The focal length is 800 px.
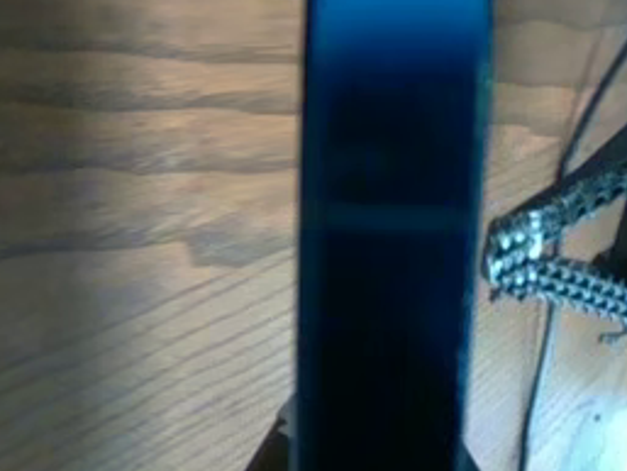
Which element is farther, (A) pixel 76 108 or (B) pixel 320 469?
(A) pixel 76 108

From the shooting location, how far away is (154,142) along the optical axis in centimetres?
15.7

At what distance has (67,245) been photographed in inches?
5.76

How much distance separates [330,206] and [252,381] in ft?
0.495

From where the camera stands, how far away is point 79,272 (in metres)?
0.150

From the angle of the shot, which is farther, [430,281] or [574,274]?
[574,274]

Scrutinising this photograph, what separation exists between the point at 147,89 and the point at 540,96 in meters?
0.198

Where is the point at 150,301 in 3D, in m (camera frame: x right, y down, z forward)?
(-0.033, 0.013, 0.166)

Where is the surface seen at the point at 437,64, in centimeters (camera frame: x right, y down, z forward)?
(0.9, -1.2, 5.3)

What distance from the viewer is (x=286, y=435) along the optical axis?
85mm

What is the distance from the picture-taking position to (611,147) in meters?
0.197

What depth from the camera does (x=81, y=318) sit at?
0.153m

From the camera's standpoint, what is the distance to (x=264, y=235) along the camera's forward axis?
190 millimetres

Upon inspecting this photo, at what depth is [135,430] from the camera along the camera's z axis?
0.563 ft

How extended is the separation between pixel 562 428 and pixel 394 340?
0.411 m

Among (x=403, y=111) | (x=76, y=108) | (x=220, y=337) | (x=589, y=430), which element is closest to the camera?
(x=403, y=111)

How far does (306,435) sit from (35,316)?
0.098 m

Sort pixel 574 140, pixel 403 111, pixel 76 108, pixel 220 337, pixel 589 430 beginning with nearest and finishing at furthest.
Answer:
1. pixel 403 111
2. pixel 76 108
3. pixel 220 337
4. pixel 574 140
5. pixel 589 430

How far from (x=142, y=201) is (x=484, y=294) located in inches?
7.04

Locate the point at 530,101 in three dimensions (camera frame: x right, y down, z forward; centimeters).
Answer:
(8.4, -5.2, 29.8)

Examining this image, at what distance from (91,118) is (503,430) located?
271 millimetres

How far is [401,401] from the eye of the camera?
0.190 feet

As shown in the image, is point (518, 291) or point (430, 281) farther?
point (518, 291)
